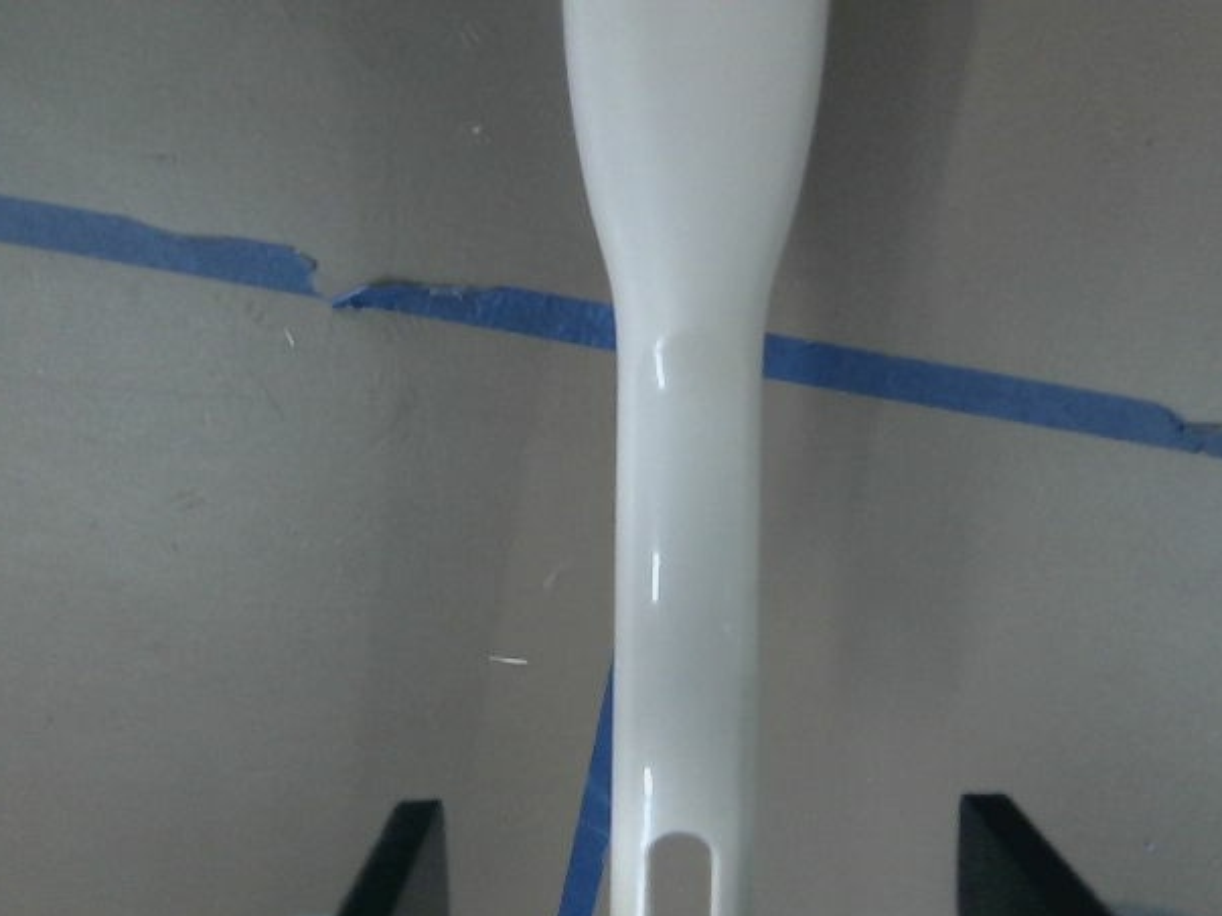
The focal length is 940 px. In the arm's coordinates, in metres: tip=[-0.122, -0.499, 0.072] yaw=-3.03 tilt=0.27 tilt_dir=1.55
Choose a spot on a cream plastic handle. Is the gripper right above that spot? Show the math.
Cream plastic handle: pixel (694, 92)
Where the gripper would land: (699, 832)
Offset right in the image ≈ -0.001 m
Offset up in the image ≈ 0.117 m
Image right, in the arm's axes = (cos(yaw), sin(yaw)) = (cos(-3.03), sin(-3.03)) = (-0.994, -0.111)
Image up, in the arm's axes = (-sin(yaw), cos(yaw)) = (0.111, -0.994)
Move = offset right × image right + offset up × image up = -0.001 × (-0.994, -0.111) + 0.117 × (0.111, -0.994) = (0.014, -0.116) m
Goal = tip + move = (-0.122, -0.499) + (0.014, -0.116) = (-0.108, -0.615) m
Length of the move = √(0.014² + (-0.116)²) = 0.117 m
Lined up (within 0.02 m)? 0.117 ≥ 0.02, so no
